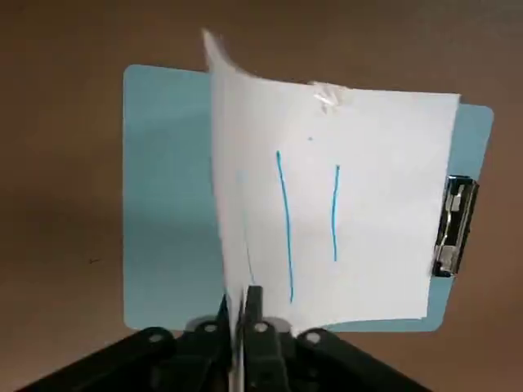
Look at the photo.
What's the overall length of the clip? [cm] Roughly is fine.
I make the clip about 10 centimeters.
Need depth of the paper from the camera. [cm] Roughly is fine.
Roughly 28 centimeters.
